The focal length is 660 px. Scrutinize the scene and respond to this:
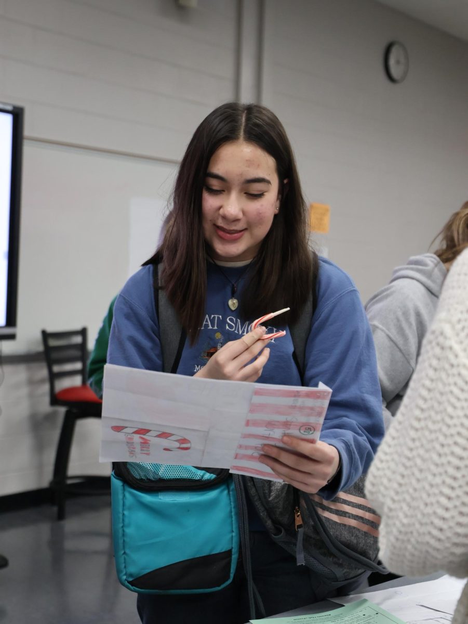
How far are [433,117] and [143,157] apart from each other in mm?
3077

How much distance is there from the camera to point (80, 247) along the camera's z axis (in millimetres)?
3969

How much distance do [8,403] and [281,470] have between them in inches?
121

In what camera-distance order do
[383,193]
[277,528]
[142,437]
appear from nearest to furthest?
[142,437] → [277,528] → [383,193]

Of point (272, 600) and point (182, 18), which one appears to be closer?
point (272, 600)

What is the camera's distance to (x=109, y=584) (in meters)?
3.00

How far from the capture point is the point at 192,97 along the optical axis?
4418 mm

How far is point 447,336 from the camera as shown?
0.51 metres

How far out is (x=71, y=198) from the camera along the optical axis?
12.8ft

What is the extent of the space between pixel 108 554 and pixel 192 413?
8.73 ft

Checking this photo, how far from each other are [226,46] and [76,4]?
1130 millimetres

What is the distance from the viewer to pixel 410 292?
159 centimetres

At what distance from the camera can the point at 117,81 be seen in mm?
4051

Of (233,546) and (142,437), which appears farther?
(233,546)

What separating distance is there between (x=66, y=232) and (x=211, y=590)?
9.98 feet

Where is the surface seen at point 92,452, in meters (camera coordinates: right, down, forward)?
(-0.88, 0.87, 4.14)

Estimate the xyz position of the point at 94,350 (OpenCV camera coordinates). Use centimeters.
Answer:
(-44, 12, 209)

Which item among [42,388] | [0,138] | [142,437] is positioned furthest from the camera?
[42,388]

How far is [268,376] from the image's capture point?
120cm

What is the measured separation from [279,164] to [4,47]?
2.87 m

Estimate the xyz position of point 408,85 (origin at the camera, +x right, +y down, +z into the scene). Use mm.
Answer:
(1511, -1958, 5746)

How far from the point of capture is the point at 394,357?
1.53 metres

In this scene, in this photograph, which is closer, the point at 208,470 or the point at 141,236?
the point at 208,470
